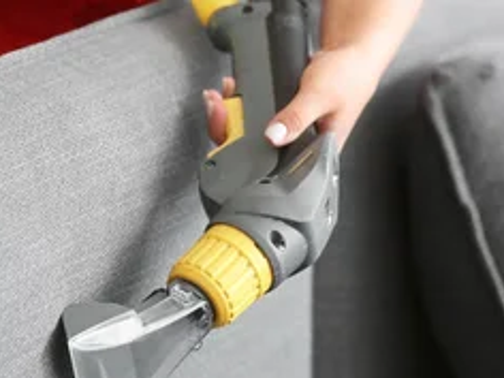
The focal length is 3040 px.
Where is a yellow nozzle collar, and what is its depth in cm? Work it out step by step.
Position in the image: (227, 272)
Endpoints: (195, 244), (257, 300)
Span in the image = √((257 - 195)² + (300 - 244)²) = 84 px
Real span ≈ 5.4 cm
Distance from the camera = focal length × real span / span in the image = 3040 × 5.4 / 84 = 195.4 cm
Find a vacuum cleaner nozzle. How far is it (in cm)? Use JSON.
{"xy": [131, 355], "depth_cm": 198.2}
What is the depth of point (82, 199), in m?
1.99
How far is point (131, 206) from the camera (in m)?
2.05
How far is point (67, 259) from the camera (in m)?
1.97
